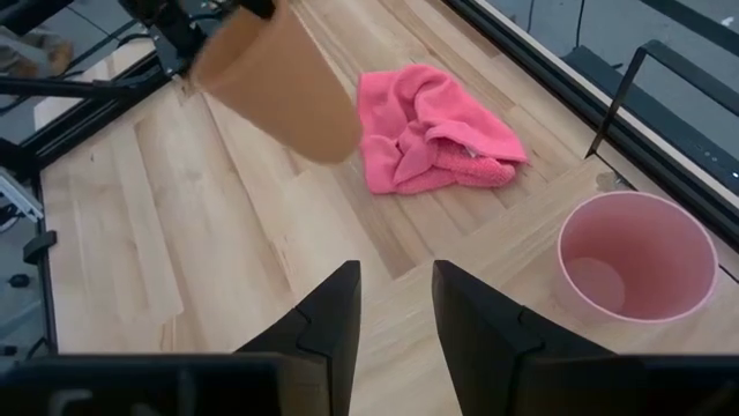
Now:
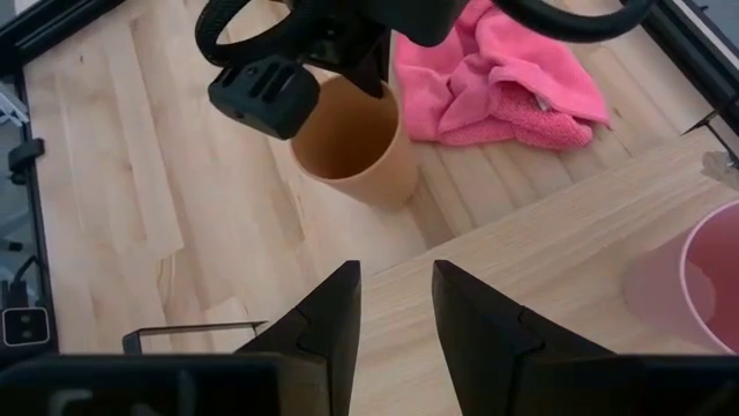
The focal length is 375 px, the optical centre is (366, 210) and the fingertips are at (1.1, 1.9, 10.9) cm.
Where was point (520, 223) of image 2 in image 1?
[467, 247]
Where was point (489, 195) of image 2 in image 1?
[441, 229]
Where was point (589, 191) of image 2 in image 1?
[518, 214]
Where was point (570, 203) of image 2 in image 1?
[505, 226]
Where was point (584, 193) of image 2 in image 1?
[515, 216]
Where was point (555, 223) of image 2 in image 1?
[493, 243]
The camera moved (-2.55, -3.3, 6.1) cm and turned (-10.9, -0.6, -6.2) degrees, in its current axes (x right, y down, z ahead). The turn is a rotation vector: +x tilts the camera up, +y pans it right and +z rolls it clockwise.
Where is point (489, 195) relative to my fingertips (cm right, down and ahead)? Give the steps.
Match in image 1: (441, 229)
Lens distortion: small
Corrected for the turn = (441, 229) rotated by (10.9, 0.6, 6.2) degrees = (447, 166)
Shift in x = 447 - 489 = -42 px
Pixels from centre = 447 - 366 = 81 px
Depth = (focal length * move right - pixels from centre * move ahead) / shift = (375 * (-2.55) - 81 * 6.1) / (-42) = (-956.25 - 494.1) / (-42) = -1450.35 / (-42) = 34.5 cm
Right of the camera = (x - centre x) * depth / focal length = (489 - 366) * 34.5 / 375 = 11.3 cm
Down from the camera = (y - centre y) * depth / focal length = (195 - 210) * 34.5 / 375 = -1.4 cm
From the fingertips = (right, down, depth) - fingertips = (11.3, -1.4, 34.5) - (1.1, 1.9, 10.9) = (10.2, -3.3, 23.6) cm
Between the fingers? no
